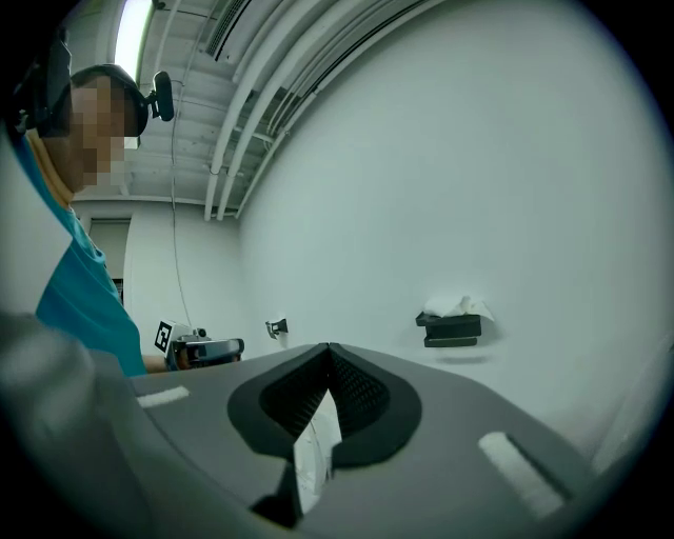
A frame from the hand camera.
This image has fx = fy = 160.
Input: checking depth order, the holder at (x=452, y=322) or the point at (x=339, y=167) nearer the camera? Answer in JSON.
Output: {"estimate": "holder at (x=452, y=322)"}
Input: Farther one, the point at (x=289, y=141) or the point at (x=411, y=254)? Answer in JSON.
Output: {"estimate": "point at (x=289, y=141)"}
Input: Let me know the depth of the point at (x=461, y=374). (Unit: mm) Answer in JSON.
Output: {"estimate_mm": 369}
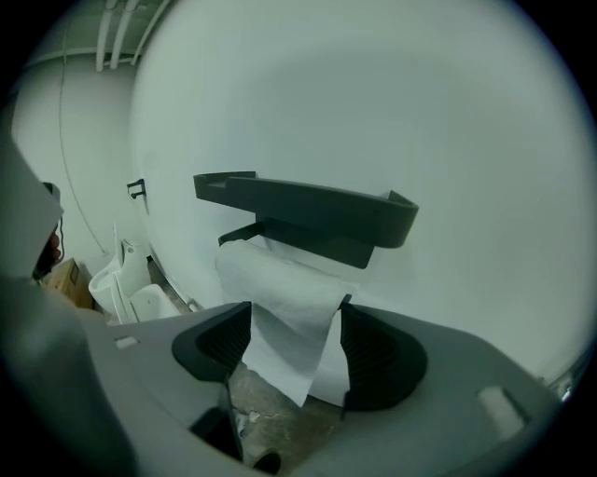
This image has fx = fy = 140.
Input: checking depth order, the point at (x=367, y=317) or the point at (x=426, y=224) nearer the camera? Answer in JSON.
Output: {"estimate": "point at (x=367, y=317)"}
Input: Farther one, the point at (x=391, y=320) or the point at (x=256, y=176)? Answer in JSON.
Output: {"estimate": "point at (x=256, y=176)"}
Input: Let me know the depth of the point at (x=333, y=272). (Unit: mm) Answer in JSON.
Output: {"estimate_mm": 191}
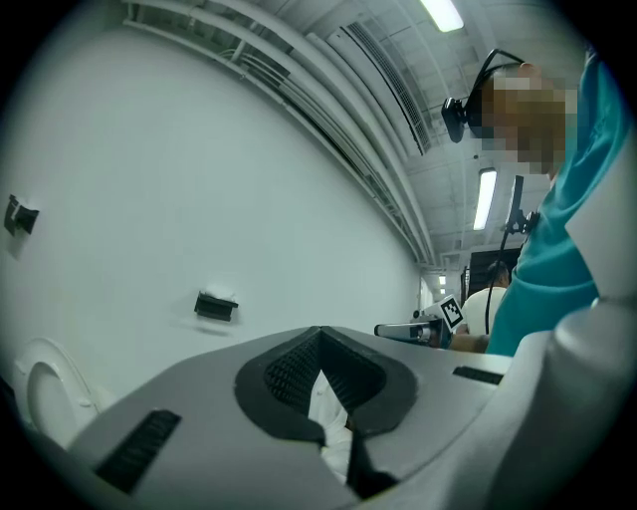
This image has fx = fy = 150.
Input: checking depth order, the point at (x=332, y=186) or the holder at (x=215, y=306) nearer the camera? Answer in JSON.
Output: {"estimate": "holder at (x=215, y=306)"}
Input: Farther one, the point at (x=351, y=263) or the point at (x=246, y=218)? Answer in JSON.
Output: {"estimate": "point at (x=351, y=263)"}
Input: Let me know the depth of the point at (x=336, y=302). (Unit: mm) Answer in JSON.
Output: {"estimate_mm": 1166}
